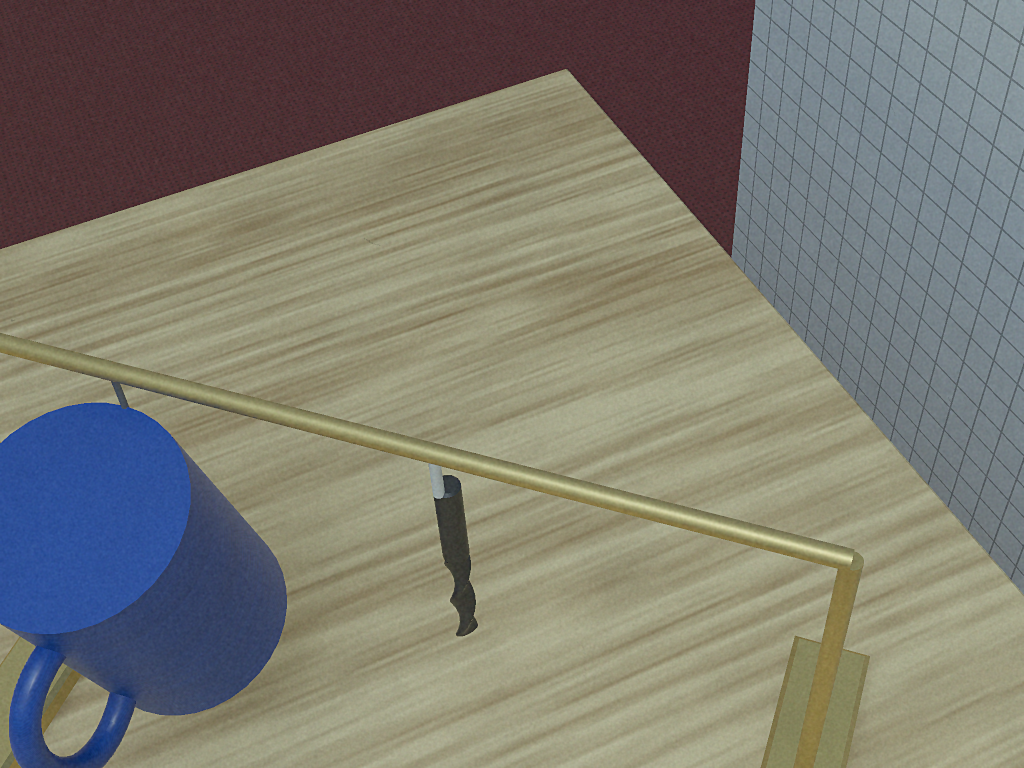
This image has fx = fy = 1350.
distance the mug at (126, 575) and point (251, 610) 7.1 centimetres
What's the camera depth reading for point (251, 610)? 47.4 centimetres
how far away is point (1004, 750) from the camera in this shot 51.7 centimetres
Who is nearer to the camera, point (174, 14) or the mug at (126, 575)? the mug at (126, 575)
